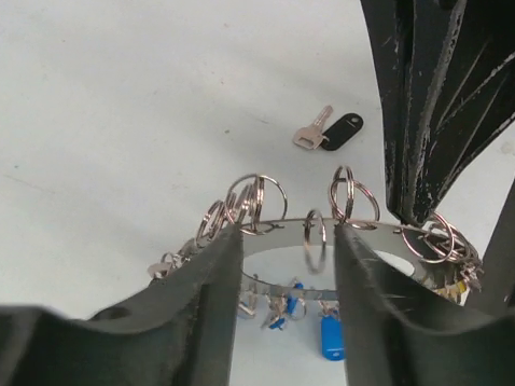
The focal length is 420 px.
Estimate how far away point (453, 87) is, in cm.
14.2
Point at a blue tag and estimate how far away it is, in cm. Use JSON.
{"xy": [332, 331], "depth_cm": 31.1}
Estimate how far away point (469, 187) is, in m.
0.367
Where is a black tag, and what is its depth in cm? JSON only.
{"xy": [350, 122], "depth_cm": 39.3}
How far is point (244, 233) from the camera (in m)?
0.166
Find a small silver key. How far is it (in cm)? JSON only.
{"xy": [307, 137], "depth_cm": 38.9}
